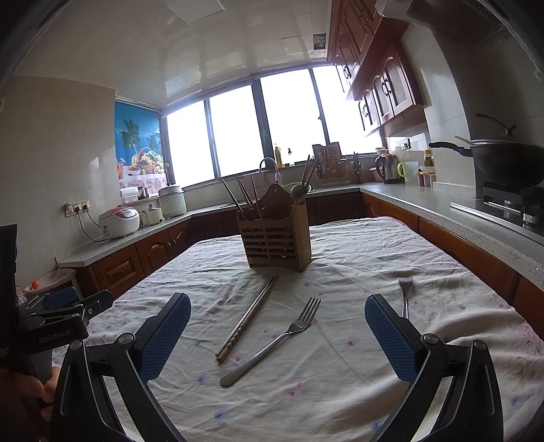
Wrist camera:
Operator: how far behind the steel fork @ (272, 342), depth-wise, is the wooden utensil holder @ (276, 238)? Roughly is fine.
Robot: roughly 0.20 metres
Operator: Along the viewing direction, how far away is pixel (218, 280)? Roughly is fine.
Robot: roughly 0.45 metres
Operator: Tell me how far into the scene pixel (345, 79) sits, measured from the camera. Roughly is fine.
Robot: roughly 1.50 metres
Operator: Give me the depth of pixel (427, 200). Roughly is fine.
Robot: roughly 0.62 metres
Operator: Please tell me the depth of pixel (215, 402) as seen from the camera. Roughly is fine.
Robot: roughly 0.15 metres
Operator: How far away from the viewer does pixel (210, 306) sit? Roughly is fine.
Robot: roughly 0.35 metres
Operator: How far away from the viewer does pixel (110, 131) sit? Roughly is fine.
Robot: roughly 1.32 metres
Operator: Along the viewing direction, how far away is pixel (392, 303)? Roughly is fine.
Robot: roughly 0.26 metres
